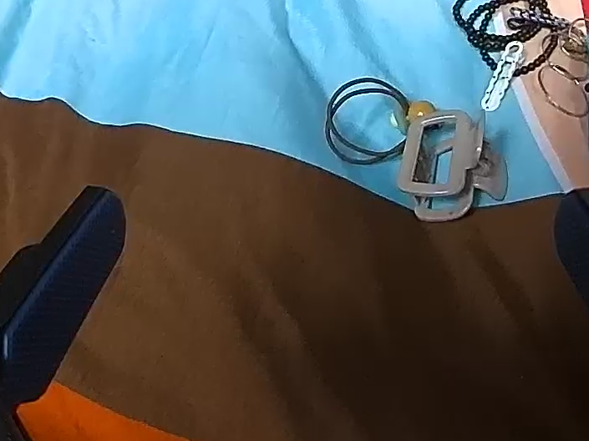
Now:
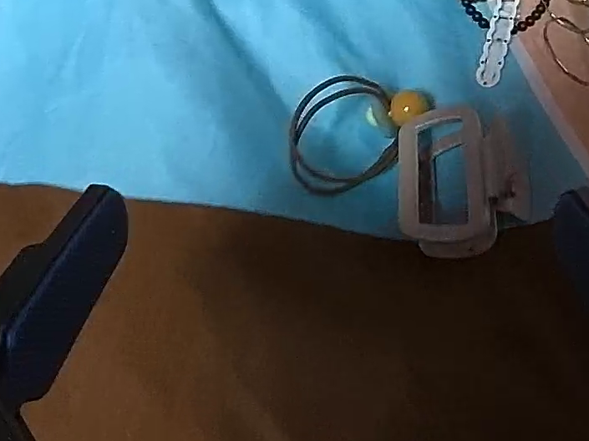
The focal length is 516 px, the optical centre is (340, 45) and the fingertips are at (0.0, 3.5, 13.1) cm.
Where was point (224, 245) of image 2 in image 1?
[269, 176]
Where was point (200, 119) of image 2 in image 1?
[267, 102]
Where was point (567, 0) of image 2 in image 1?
[567, 55]
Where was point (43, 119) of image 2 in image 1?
[148, 91]
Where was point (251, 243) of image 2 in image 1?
[290, 179]
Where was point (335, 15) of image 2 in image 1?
[379, 51]
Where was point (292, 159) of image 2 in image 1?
[327, 128]
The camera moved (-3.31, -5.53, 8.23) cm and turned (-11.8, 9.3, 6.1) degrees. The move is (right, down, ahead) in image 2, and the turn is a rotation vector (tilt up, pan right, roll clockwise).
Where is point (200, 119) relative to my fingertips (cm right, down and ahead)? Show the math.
Same point in image 1: (267, 102)
Lens distortion: small
With the camera's turn undone = (267, 102) rotated by (11.8, -9.3, -6.1) degrees = (180, 8)
Parallax in y = 8 − 119 = -111 px
Pixels from centre = 8 − 45 = -37 px
Depth = (focal length × move down − pixels from centre × move ahead) ÷ parallax = (516 × (-5.53) − (-37) × 8.23) ÷ (-111) = (-2853.48 − (-304.51)) ÷ (-111) = -2548.97 ÷ (-111) = 23.0 cm
Right of the camera ≈ -6.4 cm
Down from the camera ≈ 3.4 cm
Offset = (right, down, depth) − fingertips = (-6.4, 3.4, 23.0) − (0.0, 3.5, 13.1) = (-6.4, -0.1, 9.9) cm
Would closing now pinch that exact spot? no
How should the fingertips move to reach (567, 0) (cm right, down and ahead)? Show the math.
Same point in image 1: (567, 55)
Lens distortion: large, but it mostly cancels out here
With the camera's turn undone = (567, 55) rotated by (11.8, -9.3, -6.1) degrees = (471, -69)
Parallax in x = 471 − 567 = -96 px
Pixels from centre = 471 − 340 = 131 px
Depth = (focal length × move right − pixels from centre × move ahead) ÷ parallax = (516 × (-3.31) − 131 × 8.23) ÷ (-96) = (-1707.96 − 1078.13) ÷ (-96) = -2786.09 ÷ (-96) = 29.0 cm
Right of the camera ≈ 13.8 cm
Down from the camera ≈ -2.7 cm
Offset = (right, down, depth) − fingertips = (13.8, -2.7, 29.0) − (0.0, 3.5, 13.1) = (13.8, -6.2, 15.9) cm
Would closing now pinch that exact spot? no
